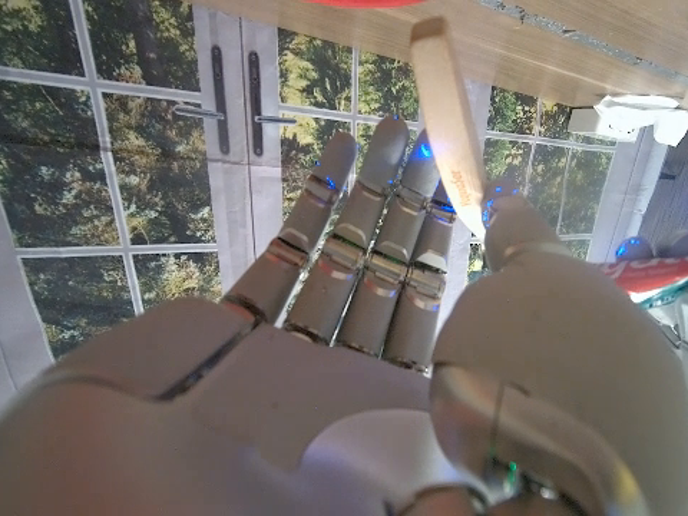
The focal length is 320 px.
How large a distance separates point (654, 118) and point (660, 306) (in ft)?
1.955

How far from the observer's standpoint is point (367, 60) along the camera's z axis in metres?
0.505

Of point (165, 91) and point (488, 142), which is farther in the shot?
point (488, 142)

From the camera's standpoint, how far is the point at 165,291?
21.60 inches

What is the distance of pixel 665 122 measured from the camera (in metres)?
0.490

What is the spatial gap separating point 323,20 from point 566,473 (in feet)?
1.544

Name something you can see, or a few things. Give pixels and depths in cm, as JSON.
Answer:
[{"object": "brush handle", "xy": [449, 122], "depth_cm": 10.2}]

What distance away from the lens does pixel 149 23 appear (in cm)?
44.1

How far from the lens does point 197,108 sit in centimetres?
47.8

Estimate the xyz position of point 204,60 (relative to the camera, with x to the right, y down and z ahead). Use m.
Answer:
(-0.177, -0.238, 0.463)

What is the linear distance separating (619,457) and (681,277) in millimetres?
134

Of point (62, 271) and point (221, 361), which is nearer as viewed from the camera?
point (221, 361)

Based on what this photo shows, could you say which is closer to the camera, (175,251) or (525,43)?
(525,43)

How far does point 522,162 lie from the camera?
627 millimetres

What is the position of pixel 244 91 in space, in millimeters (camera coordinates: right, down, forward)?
(-133, -215, 482)

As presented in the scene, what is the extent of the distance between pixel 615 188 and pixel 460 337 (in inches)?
36.59

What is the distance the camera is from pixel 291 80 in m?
0.491

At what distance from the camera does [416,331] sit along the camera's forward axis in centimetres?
11.3
